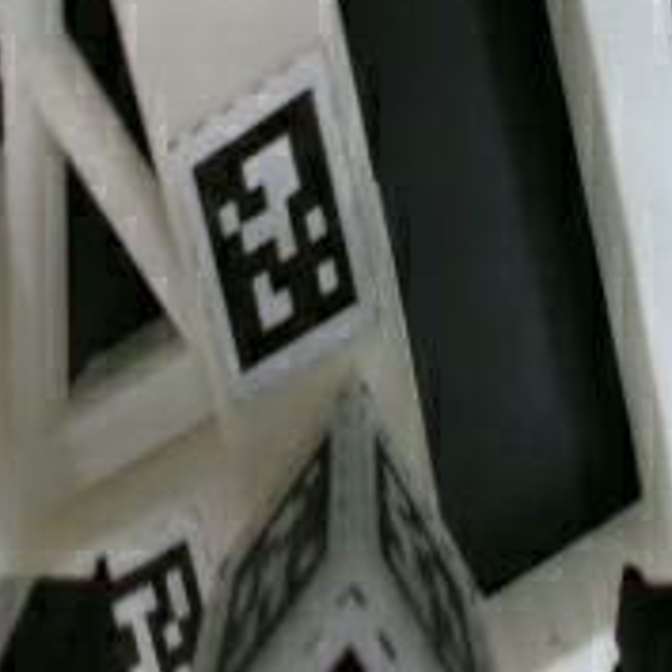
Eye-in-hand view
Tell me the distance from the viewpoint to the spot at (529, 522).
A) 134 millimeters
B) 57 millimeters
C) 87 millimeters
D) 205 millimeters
D
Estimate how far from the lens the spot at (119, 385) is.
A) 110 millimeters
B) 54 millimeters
A
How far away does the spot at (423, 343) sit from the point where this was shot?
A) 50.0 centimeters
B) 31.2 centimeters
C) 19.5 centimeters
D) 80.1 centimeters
C
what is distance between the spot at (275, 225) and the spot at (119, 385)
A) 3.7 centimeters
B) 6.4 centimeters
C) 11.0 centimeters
A
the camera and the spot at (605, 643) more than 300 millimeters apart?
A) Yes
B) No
B
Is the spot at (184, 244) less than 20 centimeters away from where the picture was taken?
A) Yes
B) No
A
